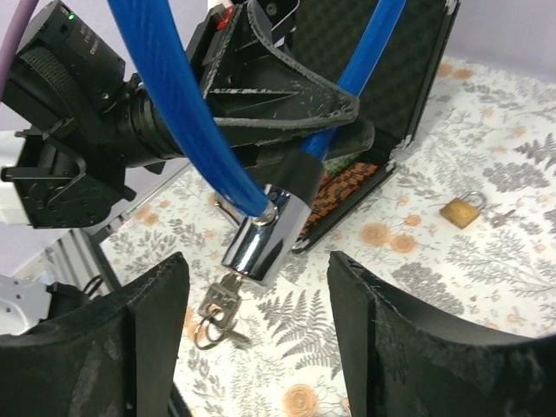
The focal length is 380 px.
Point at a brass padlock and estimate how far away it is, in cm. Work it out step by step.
Position in the image: (460, 212)
Endpoints: (457, 198), (474, 219)
Apparent span = √((474 − 457)² + (219 − 198)²) = 27 px
Physical span ≈ 3.5 cm
Depth = focal length × physical span ÷ apparent span = 380 × 3.5 ÷ 27 = 49.3 cm
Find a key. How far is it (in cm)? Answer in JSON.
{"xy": [500, 219], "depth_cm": 47.2}
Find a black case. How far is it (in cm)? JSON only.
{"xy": [324, 38], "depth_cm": 61.7}
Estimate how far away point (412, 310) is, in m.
0.086
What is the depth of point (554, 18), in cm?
51.8
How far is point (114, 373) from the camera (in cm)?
7.3
